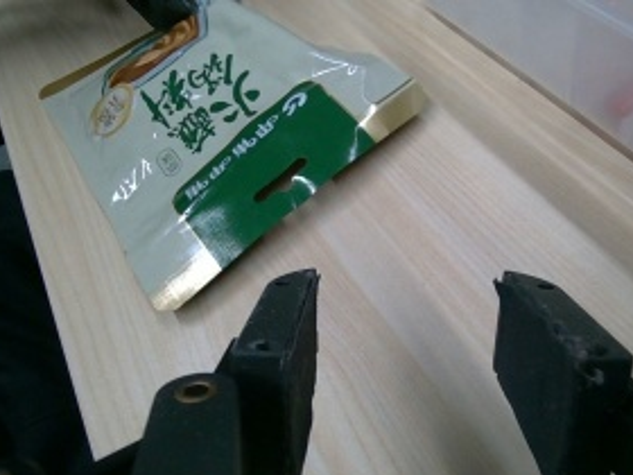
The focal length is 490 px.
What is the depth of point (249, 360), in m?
0.072
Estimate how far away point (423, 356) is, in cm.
15.1
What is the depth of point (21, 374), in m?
0.257
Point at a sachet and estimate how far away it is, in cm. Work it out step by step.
Position in the image: (231, 125)
Opposite edges: (98, 204), (367, 55)
Size in pixels = √((367 − 98)² + (204 − 55)²) = 308 px
Actual size ≈ 13.7 cm
Distance = focal length × actual size ÷ size in pixels = 490 × 13.7 ÷ 308 = 21.8 cm
